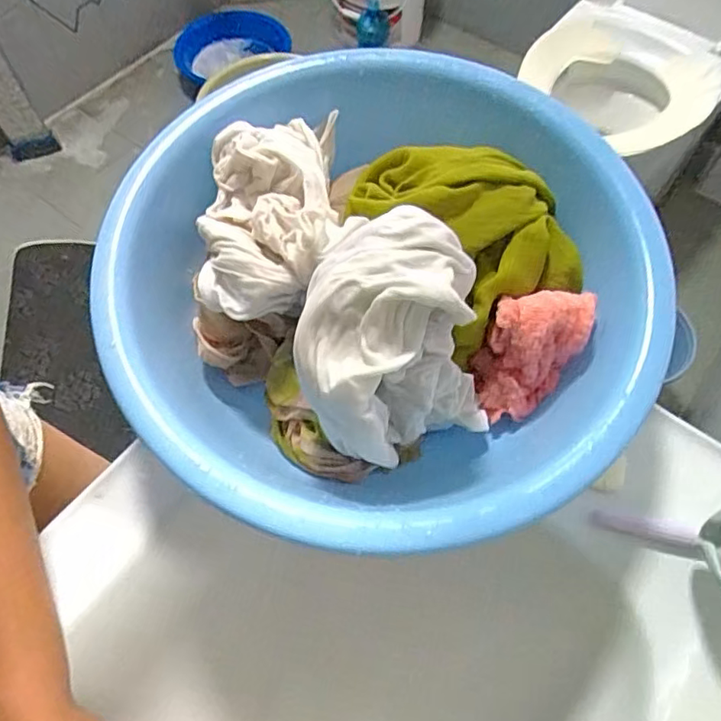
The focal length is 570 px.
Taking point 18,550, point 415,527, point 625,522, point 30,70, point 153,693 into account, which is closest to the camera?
point 415,527

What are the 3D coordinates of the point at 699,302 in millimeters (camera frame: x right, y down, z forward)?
(796, -137, 1343)

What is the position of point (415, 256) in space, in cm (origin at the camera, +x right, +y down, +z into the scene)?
(2.8, -5.3, 29.2)

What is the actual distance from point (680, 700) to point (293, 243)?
358 mm

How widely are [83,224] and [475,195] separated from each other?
1.433 metres

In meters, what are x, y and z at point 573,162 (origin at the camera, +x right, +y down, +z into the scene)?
(0.145, -0.134, 0.388)

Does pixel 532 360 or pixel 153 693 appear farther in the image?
pixel 153 693

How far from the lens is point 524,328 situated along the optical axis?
1.157 ft

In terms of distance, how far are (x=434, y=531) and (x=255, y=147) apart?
251mm

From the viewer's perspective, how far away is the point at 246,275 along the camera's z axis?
345 mm

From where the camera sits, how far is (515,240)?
0.365 m

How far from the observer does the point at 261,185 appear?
0.367m

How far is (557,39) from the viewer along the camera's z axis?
3.666 feet

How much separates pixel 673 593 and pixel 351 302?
275mm

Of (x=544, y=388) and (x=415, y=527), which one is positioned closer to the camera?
(x=415, y=527)

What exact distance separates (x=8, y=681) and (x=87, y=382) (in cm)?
101.4

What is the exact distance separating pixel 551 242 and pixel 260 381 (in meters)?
0.220

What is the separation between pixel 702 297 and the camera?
52.77 inches

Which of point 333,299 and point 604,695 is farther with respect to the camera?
point 604,695

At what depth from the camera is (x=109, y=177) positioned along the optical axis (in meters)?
1.537

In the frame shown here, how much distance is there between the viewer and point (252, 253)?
0.347 metres

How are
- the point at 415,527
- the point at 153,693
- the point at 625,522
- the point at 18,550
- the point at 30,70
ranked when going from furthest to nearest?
the point at 30,70 → the point at 153,693 → the point at 625,522 → the point at 18,550 → the point at 415,527

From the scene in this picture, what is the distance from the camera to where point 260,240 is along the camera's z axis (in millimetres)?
358
